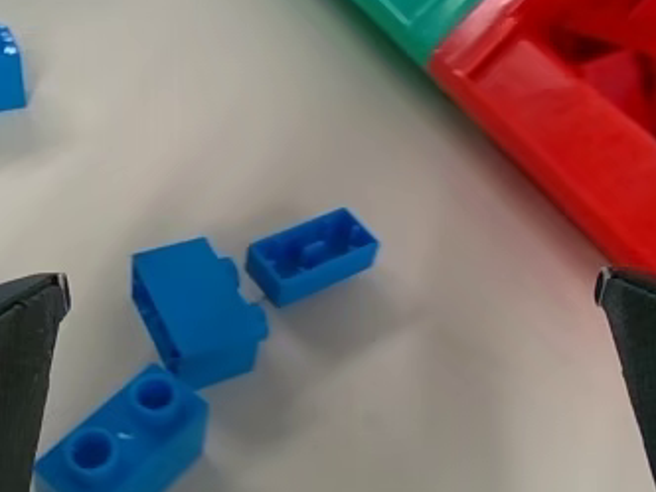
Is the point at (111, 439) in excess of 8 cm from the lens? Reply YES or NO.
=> YES
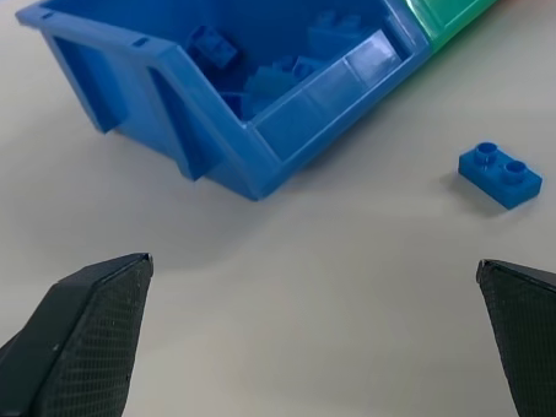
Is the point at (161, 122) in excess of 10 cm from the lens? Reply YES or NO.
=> YES
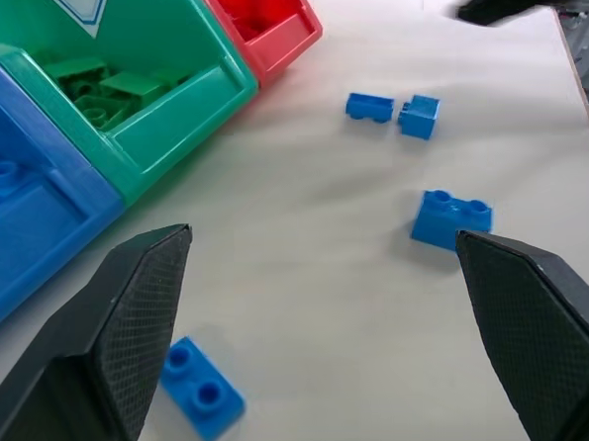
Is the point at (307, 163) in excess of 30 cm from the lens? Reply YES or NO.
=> NO
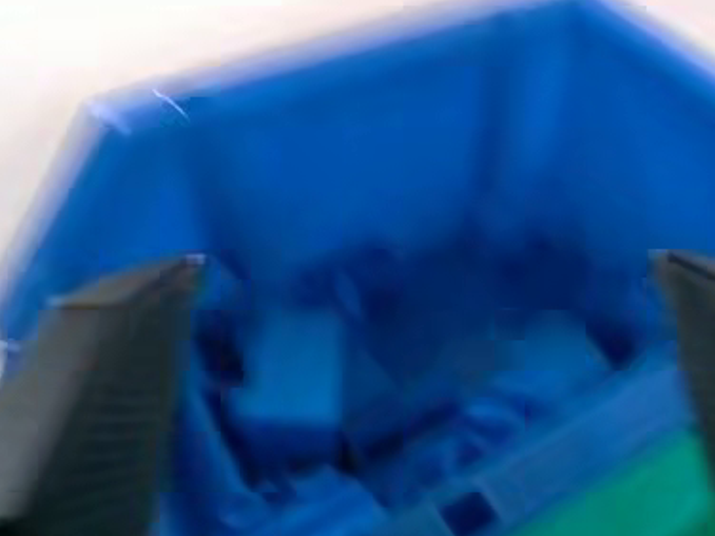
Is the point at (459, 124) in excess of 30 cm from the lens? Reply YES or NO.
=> NO
